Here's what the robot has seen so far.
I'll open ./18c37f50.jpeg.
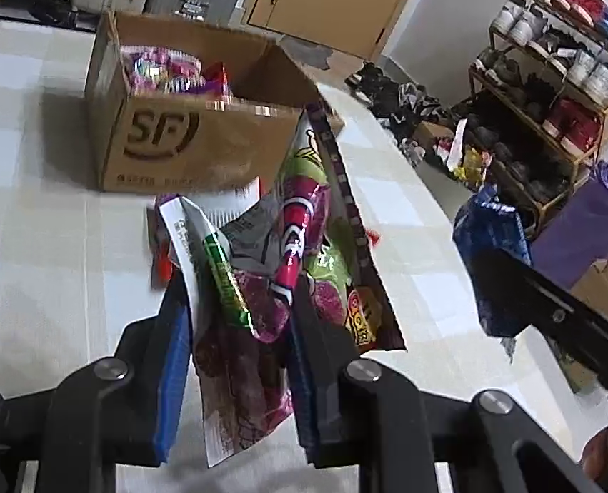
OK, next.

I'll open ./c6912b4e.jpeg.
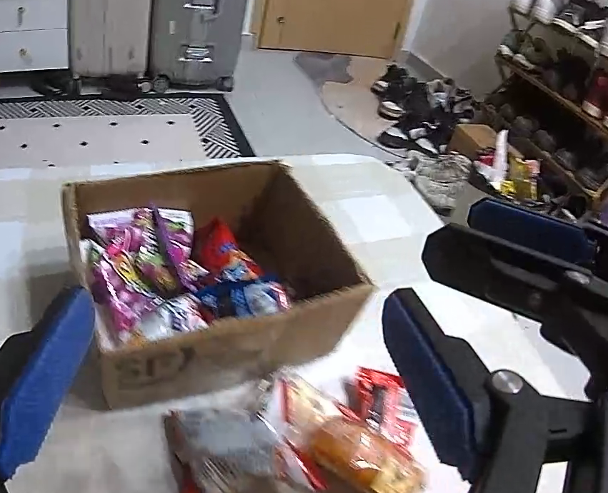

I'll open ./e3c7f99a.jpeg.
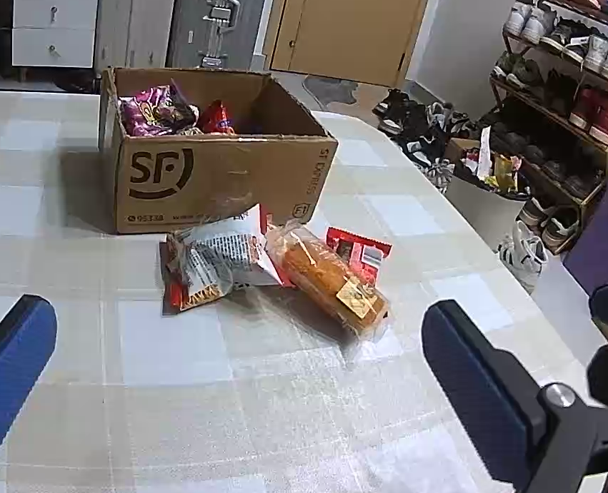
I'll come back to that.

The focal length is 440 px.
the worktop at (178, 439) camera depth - 327 millimetres
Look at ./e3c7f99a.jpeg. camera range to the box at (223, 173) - 478 millimetres
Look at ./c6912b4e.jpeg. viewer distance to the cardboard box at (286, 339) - 386 millimetres
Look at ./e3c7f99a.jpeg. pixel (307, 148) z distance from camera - 500 millimetres
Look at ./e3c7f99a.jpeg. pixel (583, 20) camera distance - 1647 millimetres
